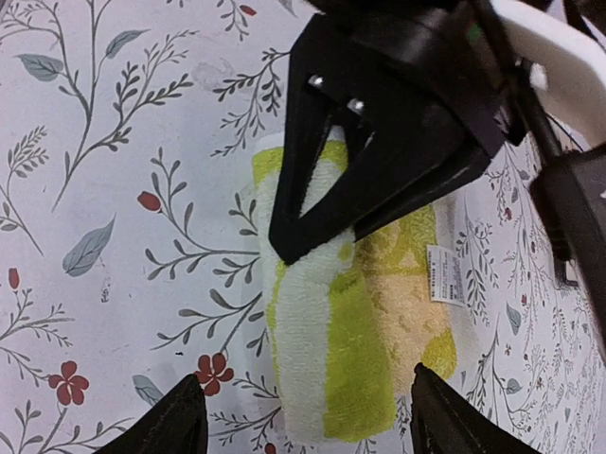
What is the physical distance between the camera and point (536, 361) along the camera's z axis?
0.761 feet

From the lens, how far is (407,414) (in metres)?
0.16

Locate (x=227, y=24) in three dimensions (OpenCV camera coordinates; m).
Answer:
(-0.045, -0.117, 0.160)

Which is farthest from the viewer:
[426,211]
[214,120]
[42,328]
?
[426,211]

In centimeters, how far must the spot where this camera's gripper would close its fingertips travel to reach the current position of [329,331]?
2.1

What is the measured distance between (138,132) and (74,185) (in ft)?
0.12

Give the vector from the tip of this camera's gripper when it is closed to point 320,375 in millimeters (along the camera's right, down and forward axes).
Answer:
(4, -1, 8)

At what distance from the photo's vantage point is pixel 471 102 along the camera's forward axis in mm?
69

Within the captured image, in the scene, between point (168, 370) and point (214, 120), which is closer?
point (168, 370)

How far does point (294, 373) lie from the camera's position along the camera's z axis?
10.4cm

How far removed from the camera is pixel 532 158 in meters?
0.29

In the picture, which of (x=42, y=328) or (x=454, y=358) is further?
(x=454, y=358)

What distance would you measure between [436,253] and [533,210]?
0.19 metres

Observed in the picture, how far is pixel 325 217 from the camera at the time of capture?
103mm

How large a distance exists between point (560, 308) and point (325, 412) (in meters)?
0.32

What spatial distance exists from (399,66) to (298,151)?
0.192ft

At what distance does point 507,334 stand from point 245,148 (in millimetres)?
236

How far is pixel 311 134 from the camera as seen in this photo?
0.369 feet

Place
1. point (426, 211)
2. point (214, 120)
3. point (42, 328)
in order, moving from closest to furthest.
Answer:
1. point (42, 328)
2. point (214, 120)
3. point (426, 211)

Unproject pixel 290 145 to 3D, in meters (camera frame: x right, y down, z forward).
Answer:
(-0.005, -0.028, 0.113)

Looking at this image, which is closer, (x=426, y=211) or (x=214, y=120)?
(x=214, y=120)

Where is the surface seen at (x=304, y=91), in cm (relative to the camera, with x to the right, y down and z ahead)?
(0.0, -4.6, 10.4)

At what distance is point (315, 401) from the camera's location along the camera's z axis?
0.330 feet

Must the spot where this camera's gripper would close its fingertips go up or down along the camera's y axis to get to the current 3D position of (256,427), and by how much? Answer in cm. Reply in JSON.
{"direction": "down", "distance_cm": 3.9}

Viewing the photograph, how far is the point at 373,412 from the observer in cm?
10.4

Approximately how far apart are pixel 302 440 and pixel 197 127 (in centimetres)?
14.2

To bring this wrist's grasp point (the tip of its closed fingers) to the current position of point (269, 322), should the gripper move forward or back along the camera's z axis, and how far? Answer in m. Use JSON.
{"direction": "forward", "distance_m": 0.024}
